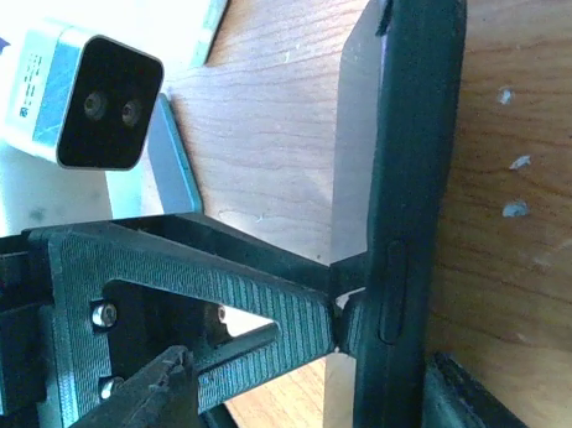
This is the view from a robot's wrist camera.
**Question:** From this vantage point, how far off is pixel (26, 286), in meters? Round it.
**Answer:** 0.14 metres.

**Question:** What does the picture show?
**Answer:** A black gripper is by a dark, slim, upright object on a wood-grain surface, with a silver camera-like device with a black face at the upper left.

**Question:** What's the 3D distance pixel (26, 286) to the point at (416, 145), in meters? Round it.
**Answer:** About 0.12 metres, straight-line.

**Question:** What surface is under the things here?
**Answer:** They are over a brown wood-grain surface with a few pale marks.

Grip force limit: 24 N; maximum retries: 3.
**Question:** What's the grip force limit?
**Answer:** 24 N

**Question:** How far away does the point at (416, 145) sit from the point where this was shot, in meters? Round it.
**Answer:** That's 0.08 metres.

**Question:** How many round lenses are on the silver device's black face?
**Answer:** There are two round lenses on it.

